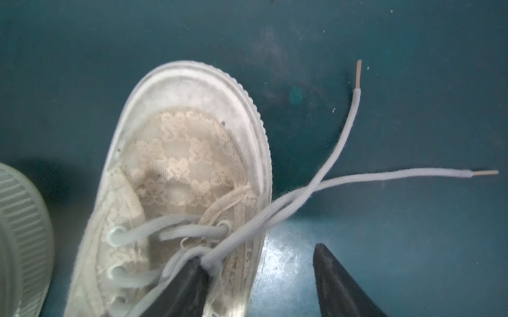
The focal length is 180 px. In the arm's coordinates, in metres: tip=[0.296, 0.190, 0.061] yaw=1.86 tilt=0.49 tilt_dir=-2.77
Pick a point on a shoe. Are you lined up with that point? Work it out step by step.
Shoe: at (186, 184)
Spot straight below the gripper: (258, 224)
Offset right in the picture ≈ -0.043 m
Offset up in the picture ≈ 0.036 m
Picture right, in the arm's axes = (cos(yaw), sin(yaw)) = (cos(1.86), sin(1.86)) = (-0.285, 0.958)
Picture up, in the arm's axes = (-sin(yaw), cos(yaw)) = (-0.958, -0.285)
Move = offset right × picture right + offset up × picture up = -0.043 × (-0.285, 0.958) + 0.036 × (-0.958, -0.285) = (-0.022, -0.051) m
Target = tip + move = (0.296, 0.190) + (-0.022, -0.051) = (0.274, 0.139) m
Length of the move = √((-0.022)² + (-0.051)²) = 0.056 m
Lined up (within 0.02 m)? 0.056 ≥ 0.02, so no
